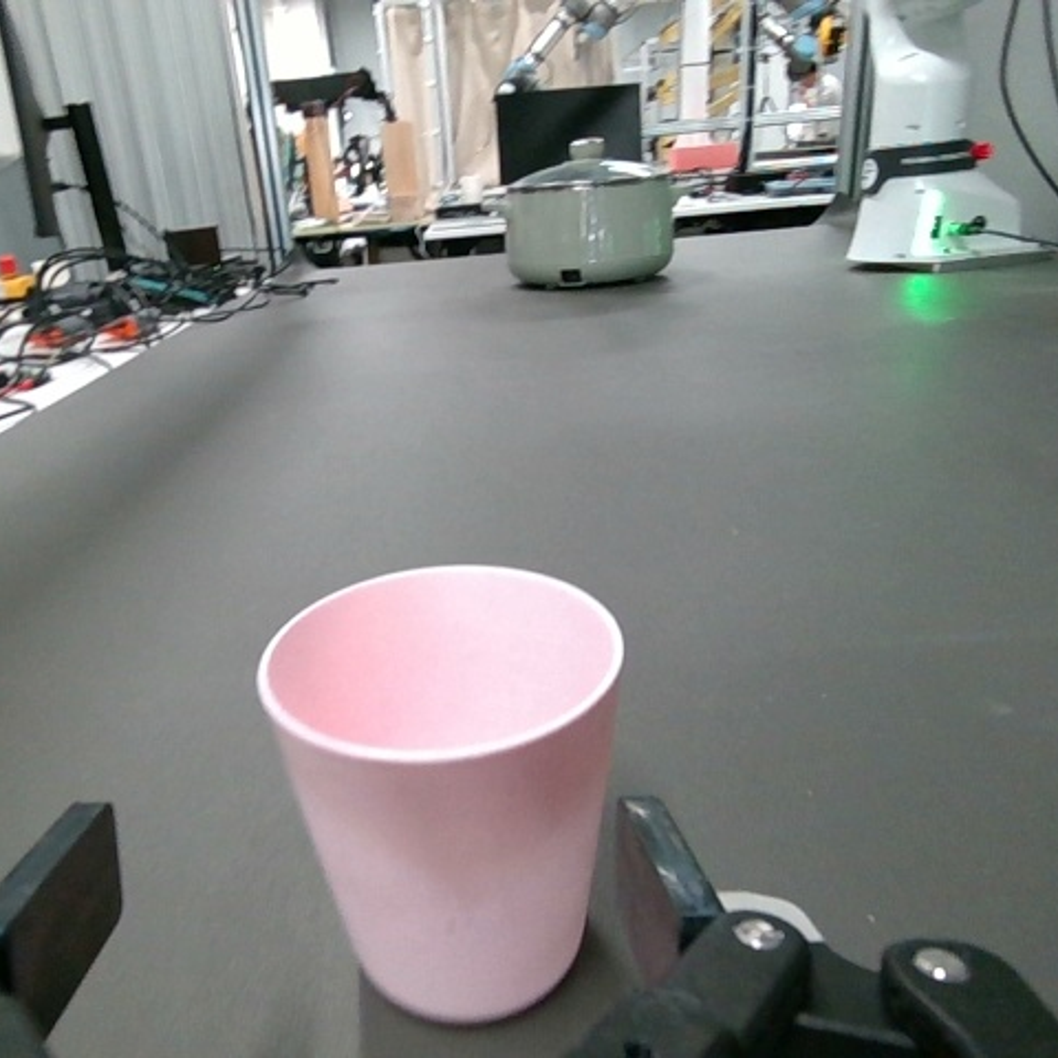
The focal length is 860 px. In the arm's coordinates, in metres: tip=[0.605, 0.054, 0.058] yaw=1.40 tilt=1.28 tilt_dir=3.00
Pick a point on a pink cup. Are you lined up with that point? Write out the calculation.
Pink cup: at (444, 699)
Where the gripper would land if lowered vertically: (374, 861)
Gap right in the image ≈ 0.014 m
Gap up in the image ≈ 0.055 m
Image right, in the arm's axes = (cos(yaw), sin(yaw)) = (cos(1.40), sin(1.40)) = (0.170, 0.985)
Image up, in the arm's axes = (-sin(yaw), cos(yaw)) = (-0.985, 0.170)
Move = gap right · image right + gap up · image up = 0.014 · (0.170, 0.985) + 0.055 · (-0.985, 0.170) = (-0.052, 0.023) m
Goal = tip + move = (0.605, 0.054) + (-0.052, 0.023) = (0.553, 0.077) m
Length of the move = √((-0.052)² + 0.023²) = 0.057 m
Lined up (within 0.02 m)? 0.057 ≥ 0.02, so no
